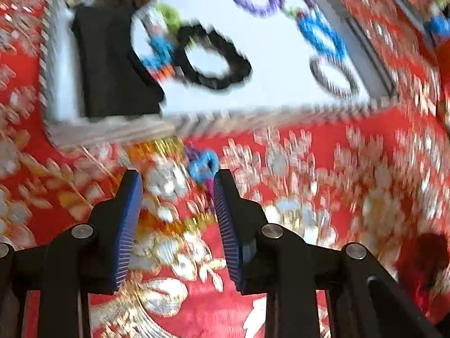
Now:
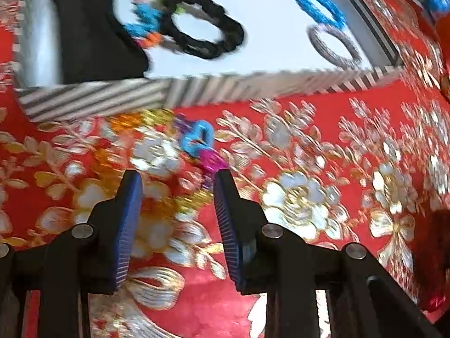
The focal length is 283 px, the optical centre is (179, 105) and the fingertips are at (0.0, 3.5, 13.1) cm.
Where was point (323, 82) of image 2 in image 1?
[321, 115]
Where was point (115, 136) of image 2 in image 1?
[131, 162]
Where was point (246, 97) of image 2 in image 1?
[250, 128]
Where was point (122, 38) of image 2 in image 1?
[138, 71]
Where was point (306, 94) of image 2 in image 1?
[305, 123]
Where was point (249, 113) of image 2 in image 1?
[251, 143]
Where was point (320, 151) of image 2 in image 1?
[314, 178]
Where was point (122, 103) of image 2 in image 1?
[137, 132]
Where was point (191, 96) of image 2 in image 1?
[201, 130]
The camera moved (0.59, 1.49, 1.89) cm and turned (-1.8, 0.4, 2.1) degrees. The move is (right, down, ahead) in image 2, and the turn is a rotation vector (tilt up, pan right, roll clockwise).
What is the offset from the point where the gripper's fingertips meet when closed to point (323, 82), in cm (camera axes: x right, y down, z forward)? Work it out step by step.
Match in image 1: (321, 115)
Lens distortion: too large to triangulate
Depth ~ 18.8 cm
Right of the camera ~ 10.6 cm
Down from the camera ~ -1.7 cm
From the fingertips = (right, down, depth) - fingertips = (10.6, -1.7, 18.8) - (0.0, 3.5, 13.1) = (10.6, -5.2, 5.7) cm
Is that point where the fingertips would close? no
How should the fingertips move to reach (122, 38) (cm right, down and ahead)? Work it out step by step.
Match in image 1: (138, 71)
Lens distortion: too large to triangulate
Depth ~ 16.1 cm
Right of the camera = (x - centre x) * depth / focal length = (122 - 179) * 16.1 / 283 = -3.2 cm
Down from the camera = (y - centre y) * depth / focal length = (38 - 105) * 16.1 / 283 = -3.8 cm
From the fingertips = (right, down, depth) - fingertips = (-3.2, -3.8, 16.1) - (0.0, 3.5, 13.1) = (-3.2, -7.3, 3.0) cm
Is that point where the fingertips would close? no
